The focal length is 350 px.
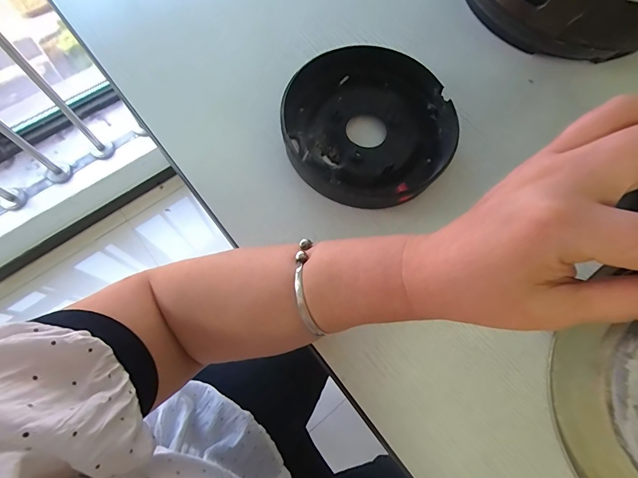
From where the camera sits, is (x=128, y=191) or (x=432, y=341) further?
(x=128, y=191)

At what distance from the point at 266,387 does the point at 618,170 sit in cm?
45.1

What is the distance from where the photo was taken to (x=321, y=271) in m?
0.21

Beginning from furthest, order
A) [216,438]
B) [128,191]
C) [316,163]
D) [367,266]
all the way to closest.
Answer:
[128,191]
[216,438]
[316,163]
[367,266]

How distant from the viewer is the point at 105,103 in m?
1.02

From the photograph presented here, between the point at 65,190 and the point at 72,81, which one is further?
the point at 72,81

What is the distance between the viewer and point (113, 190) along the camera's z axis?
1.04 meters

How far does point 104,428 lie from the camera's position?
0.584 feet

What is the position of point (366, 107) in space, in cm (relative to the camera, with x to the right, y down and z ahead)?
(4.5, -12.6, 33.7)

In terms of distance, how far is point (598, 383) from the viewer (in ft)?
0.54

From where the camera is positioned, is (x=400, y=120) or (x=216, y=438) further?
(x=216, y=438)

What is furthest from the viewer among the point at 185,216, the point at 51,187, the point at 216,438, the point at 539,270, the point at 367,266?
the point at 185,216

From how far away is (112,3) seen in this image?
0.55 meters

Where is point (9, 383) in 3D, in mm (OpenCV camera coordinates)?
(-143, 67, 163)

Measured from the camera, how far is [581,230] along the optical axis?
0.412 ft

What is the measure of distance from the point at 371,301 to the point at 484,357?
0.15 m

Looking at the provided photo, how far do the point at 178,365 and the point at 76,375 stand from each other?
7.7 centimetres

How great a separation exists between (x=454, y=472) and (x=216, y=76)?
112.3cm

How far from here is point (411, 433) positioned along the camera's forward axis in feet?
0.87

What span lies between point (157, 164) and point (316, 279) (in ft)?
3.35

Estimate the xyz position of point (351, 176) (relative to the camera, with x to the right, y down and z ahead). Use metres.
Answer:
(0.029, -0.055, 0.316)

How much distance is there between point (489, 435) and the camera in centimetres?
26.3

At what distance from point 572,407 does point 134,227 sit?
1.22 meters
